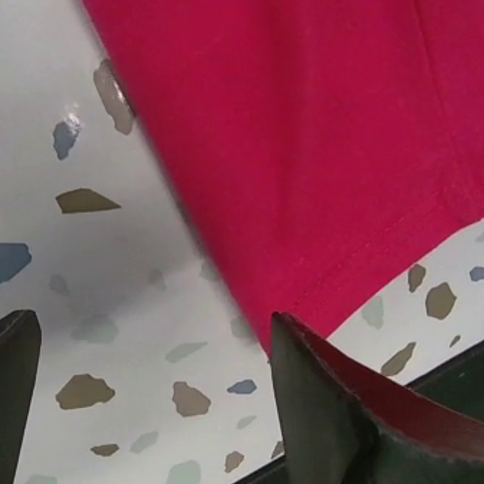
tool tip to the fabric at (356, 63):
10.1 cm
